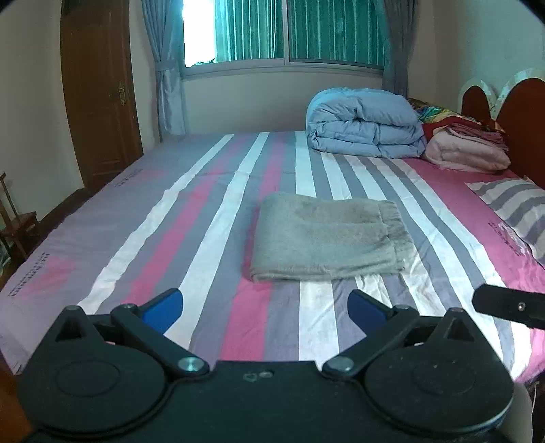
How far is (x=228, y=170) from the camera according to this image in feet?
3.003

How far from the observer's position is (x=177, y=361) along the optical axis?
2.39 inches

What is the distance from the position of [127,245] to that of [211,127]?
1548 millimetres

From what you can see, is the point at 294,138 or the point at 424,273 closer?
the point at 424,273

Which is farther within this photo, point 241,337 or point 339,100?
point 339,100

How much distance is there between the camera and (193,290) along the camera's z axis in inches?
16.21

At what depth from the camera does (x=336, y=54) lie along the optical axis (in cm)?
157.6

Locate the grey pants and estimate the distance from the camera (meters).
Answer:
[327, 239], 0.480 meters

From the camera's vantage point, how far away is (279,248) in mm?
457

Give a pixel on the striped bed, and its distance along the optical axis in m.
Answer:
(204, 239), 0.538 m

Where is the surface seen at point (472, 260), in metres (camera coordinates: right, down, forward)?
(0.469, 0.061, 0.423)

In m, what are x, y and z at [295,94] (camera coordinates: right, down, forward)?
(0.229, -1.040, 1.678)

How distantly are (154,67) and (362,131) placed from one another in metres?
1.674

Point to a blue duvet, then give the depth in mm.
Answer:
[364,123], 982 mm

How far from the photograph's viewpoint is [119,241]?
0.553 m

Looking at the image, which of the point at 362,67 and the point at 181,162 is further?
the point at 362,67

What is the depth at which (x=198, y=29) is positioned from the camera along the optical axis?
1.533m

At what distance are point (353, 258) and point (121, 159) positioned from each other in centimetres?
220.6

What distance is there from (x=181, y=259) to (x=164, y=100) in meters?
1.719

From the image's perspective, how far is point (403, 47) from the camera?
132.4 cm
